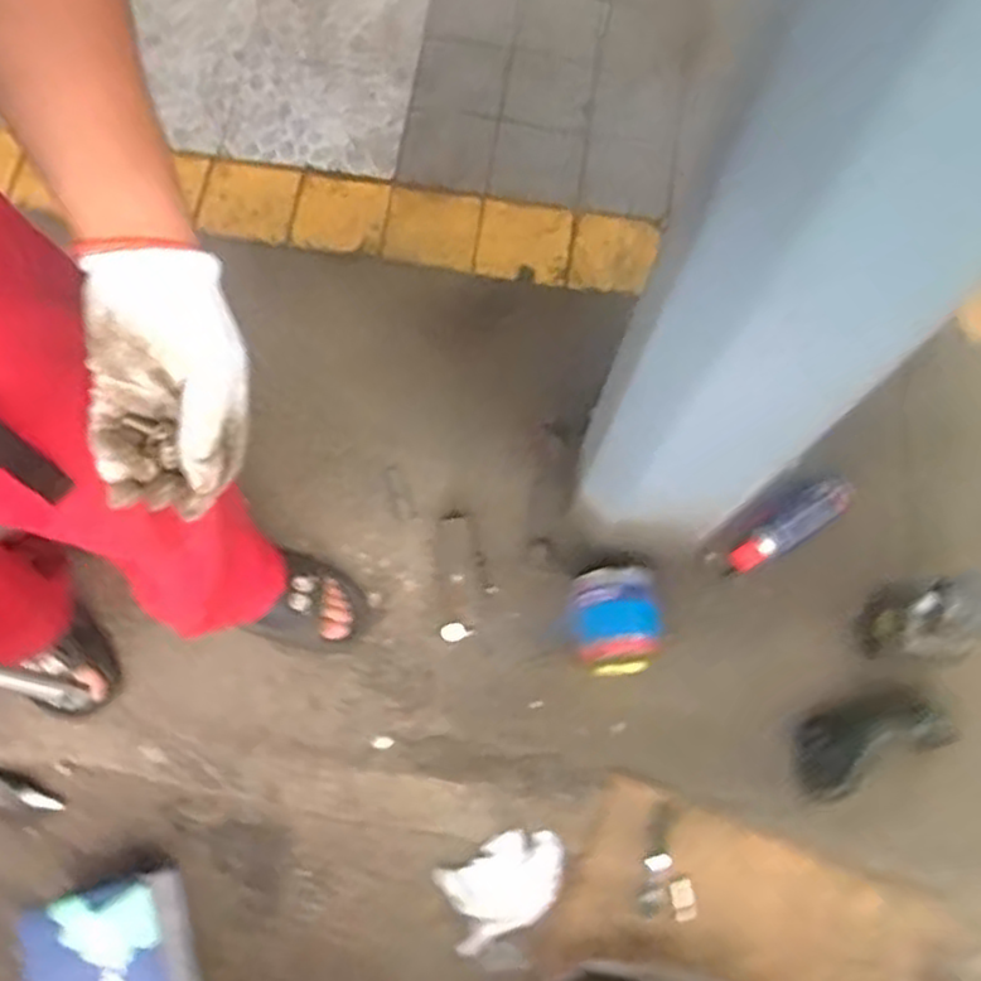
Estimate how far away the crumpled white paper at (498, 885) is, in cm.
113.9
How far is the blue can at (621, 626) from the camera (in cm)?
115.8
